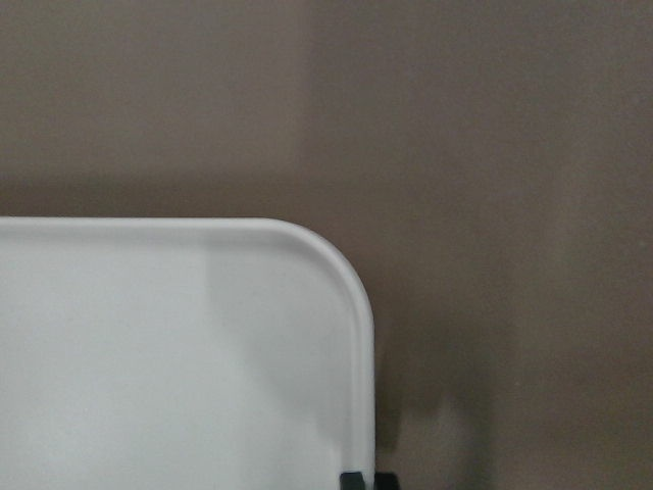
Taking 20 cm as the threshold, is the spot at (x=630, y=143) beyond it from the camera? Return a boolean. False
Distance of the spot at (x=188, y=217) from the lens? It's roughly 19 cm from the lens.
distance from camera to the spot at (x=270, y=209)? That's 17 cm.
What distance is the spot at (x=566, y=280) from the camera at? Estimated at 14 cm.
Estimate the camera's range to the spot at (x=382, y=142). Roughly 16 cm.
